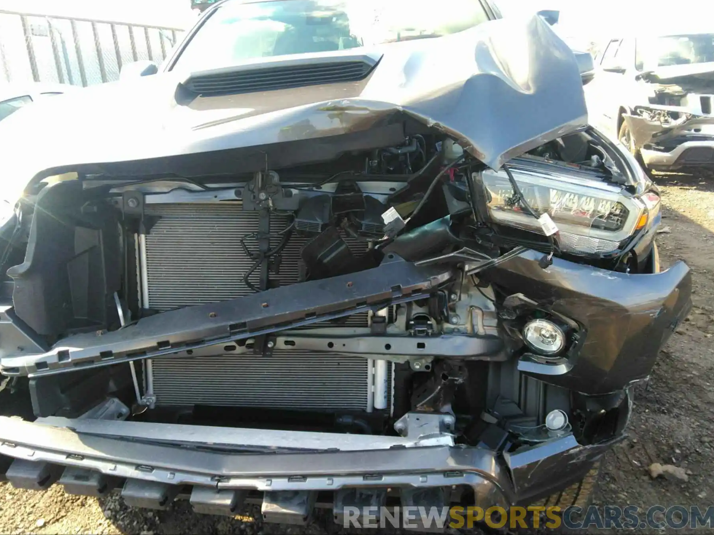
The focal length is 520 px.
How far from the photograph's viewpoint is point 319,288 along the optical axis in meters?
1.81

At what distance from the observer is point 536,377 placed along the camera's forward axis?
178 cm

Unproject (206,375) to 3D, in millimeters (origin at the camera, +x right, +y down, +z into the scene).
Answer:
(-634, 453, 2192)

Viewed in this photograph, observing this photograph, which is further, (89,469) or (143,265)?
(143,265)

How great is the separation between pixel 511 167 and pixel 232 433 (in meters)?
1.35

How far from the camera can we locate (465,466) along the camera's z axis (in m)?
1.61

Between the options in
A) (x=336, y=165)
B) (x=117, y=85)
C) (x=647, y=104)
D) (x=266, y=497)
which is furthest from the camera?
(x=647, y=104)

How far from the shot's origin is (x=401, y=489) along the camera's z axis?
5.47ft

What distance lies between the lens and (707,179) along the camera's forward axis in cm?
689

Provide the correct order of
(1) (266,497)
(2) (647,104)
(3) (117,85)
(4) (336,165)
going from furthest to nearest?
(2) (647,104), (3) (117,85), (4) (336,165), (1) (266,497)

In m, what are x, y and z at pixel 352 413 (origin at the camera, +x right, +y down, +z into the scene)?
(-0.02, 0.60, 2.16)

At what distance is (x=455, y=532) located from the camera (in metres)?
2.02

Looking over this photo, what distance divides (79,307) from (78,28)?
10825 millimetres

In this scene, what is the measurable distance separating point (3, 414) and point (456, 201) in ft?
6.36

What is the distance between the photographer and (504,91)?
1.64 meters

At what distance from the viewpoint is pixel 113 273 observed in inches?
82.8

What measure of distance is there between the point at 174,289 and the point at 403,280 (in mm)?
982

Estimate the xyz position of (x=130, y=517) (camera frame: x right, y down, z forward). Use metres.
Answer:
(-0.99, 1.09, 2.28)

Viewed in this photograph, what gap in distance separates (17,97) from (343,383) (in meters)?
5.82

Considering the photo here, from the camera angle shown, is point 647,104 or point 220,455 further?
point 647,104

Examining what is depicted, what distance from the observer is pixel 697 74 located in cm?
611

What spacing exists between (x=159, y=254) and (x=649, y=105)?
6.37 meters
